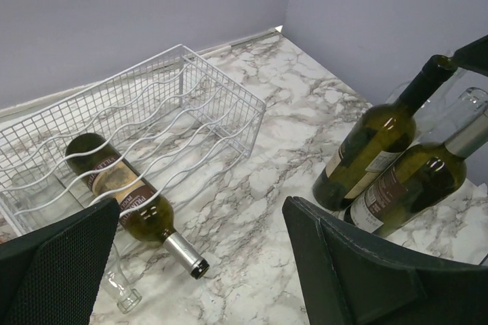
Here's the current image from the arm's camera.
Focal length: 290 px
The wine bottle seen at x=423, y=176 right of the gripper?
Answer:
yes
How far in front of the end effector tip, along its axis, is the wine bottle seen at x=423, y=176?
Answer:
141 mm
